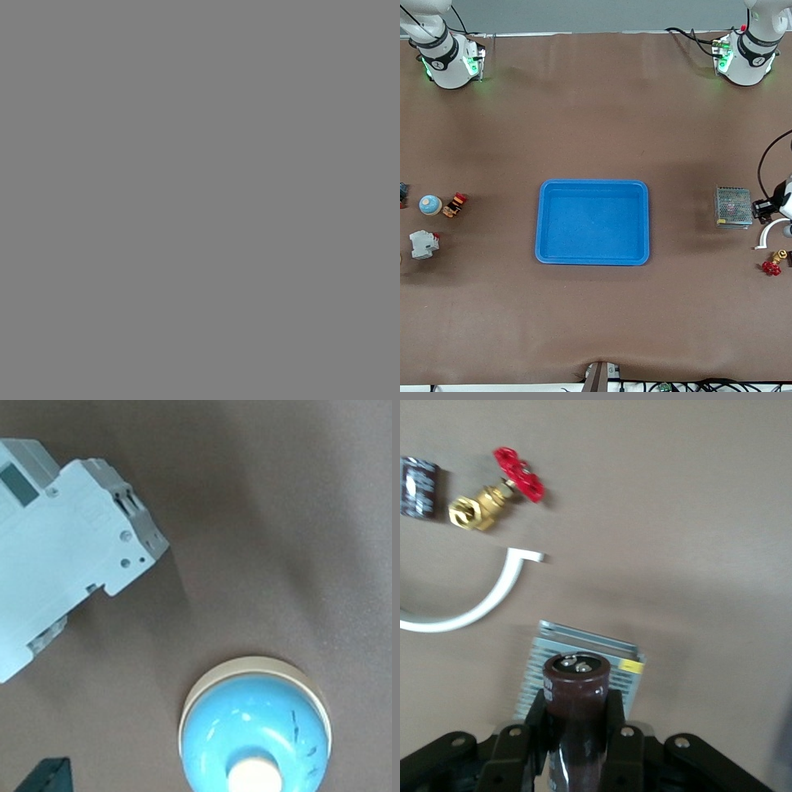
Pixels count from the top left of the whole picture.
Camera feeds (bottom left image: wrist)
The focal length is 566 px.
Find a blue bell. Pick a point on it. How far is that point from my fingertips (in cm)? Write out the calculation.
Where the fingertips would meet: pixel (238, 765), depth: about 16.4 cm
Blue bell: pixel (254, 736), depth: about 20.8 cm
Ahead = object depth - fingertip depth = 20.8 - 16.4 = 4.4 cm
Right of the fingertips: about 0.3 cm
Down from the fingertips: about 0.5 cm
Total distance = sqrt(ahead^2 + right^2 + down^2) = sqrt(4.4^2 + 0.3^2 + 0.5^2) = 4.4 cm
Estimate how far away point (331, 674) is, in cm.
24.0
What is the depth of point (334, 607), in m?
0.235
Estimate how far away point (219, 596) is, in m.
0.232
